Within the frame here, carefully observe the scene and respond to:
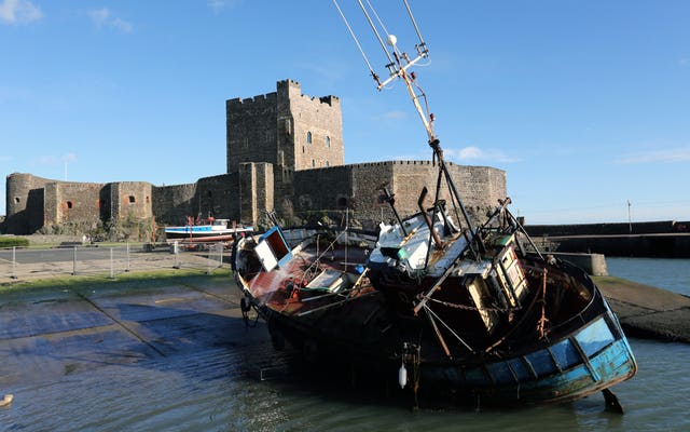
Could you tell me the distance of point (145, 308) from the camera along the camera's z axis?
15.3 meters

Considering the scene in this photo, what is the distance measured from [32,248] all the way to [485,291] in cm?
3749

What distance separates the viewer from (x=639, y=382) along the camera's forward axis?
8.80 m

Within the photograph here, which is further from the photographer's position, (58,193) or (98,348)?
(58,193)

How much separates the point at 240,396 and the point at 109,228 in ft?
165

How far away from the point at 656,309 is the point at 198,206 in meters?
46.5

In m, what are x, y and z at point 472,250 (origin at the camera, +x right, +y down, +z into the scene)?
(2.23, 0.59, 8.27)

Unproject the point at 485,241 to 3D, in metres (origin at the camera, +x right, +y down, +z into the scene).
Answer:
(2.67, 0.48, 9.02)

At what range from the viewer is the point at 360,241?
14133 millimetres

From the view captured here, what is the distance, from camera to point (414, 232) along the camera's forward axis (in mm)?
9922

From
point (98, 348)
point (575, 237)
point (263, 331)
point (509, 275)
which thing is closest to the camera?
point (509, 275)

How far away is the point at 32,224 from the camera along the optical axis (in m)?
56.4

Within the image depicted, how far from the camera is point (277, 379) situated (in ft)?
30.8

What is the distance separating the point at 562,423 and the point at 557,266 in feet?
10.9

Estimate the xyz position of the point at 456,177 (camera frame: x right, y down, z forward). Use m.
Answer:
(10.82, -3.71, 46.00)

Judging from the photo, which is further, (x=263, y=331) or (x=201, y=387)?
(x=263, y=331)

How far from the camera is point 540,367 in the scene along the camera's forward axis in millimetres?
7152

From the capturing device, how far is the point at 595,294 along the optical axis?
777 centimetres

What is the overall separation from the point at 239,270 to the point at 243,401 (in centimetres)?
574

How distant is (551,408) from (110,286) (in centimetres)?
1666

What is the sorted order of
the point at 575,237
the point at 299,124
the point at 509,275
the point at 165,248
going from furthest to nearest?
the point at 299,124
the point at 575,237
the point at 165,248
the point at 509,275

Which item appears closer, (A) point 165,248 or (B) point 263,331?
(B) point 263,331

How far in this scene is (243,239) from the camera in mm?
14516
